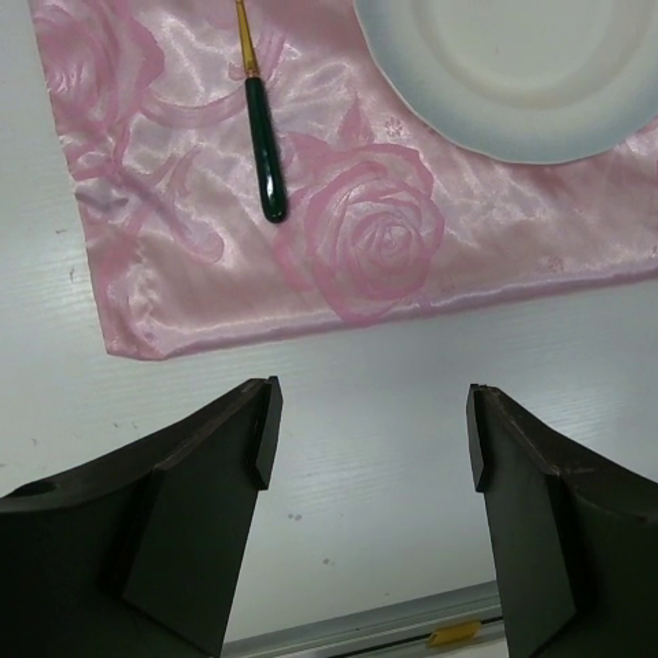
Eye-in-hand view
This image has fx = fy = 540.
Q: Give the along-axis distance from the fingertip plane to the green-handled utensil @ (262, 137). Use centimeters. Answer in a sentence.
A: Along the tool axis, the green-handled utensil @ (262, 137) sits beyond the tool tip by 20.8 cm.
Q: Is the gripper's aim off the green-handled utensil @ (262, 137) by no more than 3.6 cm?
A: no
